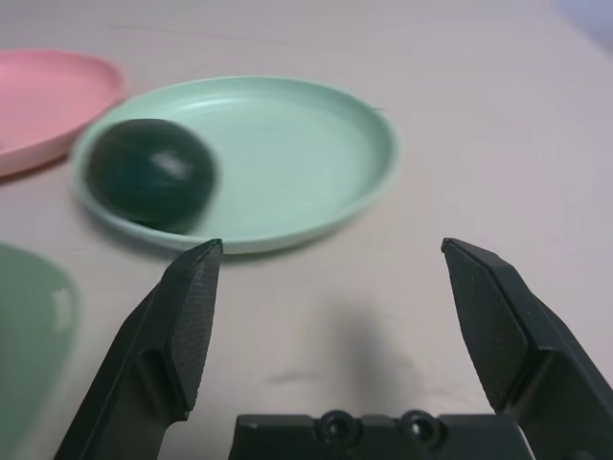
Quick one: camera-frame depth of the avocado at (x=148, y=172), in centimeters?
~16.2 centimeters

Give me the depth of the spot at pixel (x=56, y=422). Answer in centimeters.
~13.2 centimeters

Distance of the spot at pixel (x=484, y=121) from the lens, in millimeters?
~293 millimeters

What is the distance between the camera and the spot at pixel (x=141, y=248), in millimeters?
~192 millimeters

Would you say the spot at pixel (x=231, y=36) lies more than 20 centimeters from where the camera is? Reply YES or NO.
YES

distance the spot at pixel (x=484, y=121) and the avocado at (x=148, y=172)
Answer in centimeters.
~25.4 centimeters

